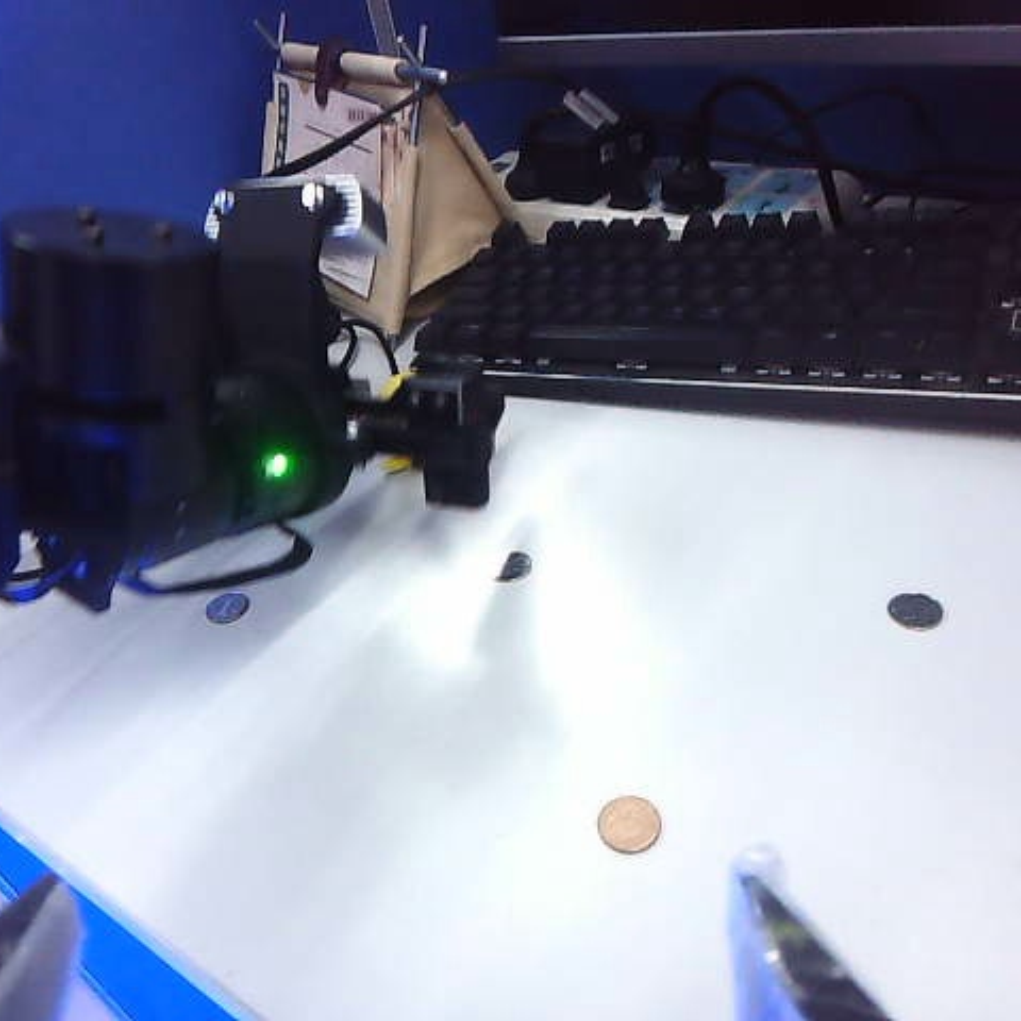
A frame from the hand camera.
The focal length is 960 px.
Query: How far back from the lens is the coin near (628,822)? No need to be exact. Use a full sentence.
Result: The distance from the camera to the coin near (628,822) is 31 cm.
Query: Tell me if the coin near (628,822) is wider than 0.9 cm. Yes or no?
Result: yes
